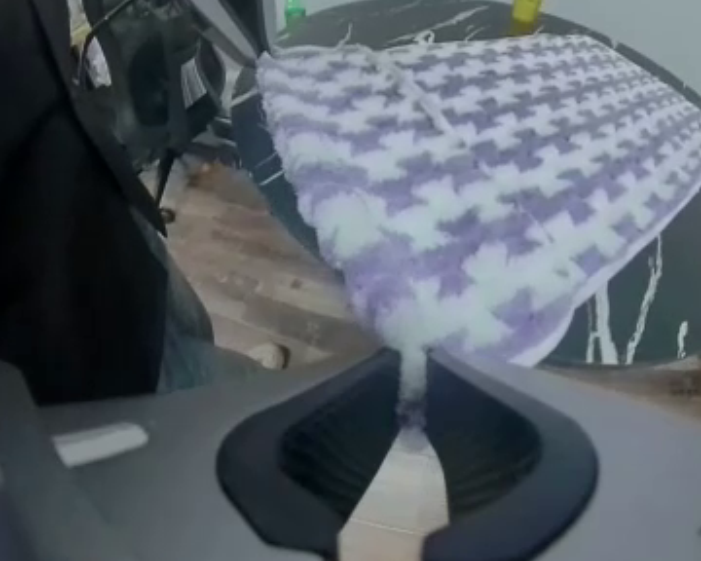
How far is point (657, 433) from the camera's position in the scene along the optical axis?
0.133ft

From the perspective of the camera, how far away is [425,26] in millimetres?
341

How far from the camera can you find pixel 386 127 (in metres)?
0.198

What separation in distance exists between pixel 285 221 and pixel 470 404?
0.154 metres

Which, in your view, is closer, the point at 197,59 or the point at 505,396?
the point at 505,396

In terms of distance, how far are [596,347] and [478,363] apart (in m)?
0.096

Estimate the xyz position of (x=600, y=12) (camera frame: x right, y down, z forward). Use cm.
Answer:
(75.2, -80.7, 44.3)

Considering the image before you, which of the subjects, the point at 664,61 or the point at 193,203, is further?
the point at 193,203

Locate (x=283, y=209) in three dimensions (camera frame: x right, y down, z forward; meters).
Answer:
(-0.047, -0.047, 0.198)

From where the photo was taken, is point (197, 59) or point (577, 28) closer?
point (577, 28)

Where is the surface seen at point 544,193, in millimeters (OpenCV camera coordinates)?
(130, -54, 163)

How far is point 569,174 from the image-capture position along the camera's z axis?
17.1cm

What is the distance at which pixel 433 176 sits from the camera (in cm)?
17.0

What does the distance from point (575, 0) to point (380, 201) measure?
1062 millimetres

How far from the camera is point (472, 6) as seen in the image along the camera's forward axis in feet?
1.325

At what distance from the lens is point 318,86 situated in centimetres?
23.3

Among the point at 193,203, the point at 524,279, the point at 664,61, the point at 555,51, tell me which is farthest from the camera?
the point at 193,203

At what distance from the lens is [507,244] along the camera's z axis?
14.1 cm

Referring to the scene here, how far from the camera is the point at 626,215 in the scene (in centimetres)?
15.1

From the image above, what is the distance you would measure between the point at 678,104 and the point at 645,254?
342 mm

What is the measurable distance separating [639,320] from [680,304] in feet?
0.147

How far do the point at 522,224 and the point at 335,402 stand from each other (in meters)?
0.135

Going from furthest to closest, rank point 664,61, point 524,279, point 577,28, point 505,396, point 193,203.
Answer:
point 193,203
point 664,61
point 577,28
point 524,279
point 505,396
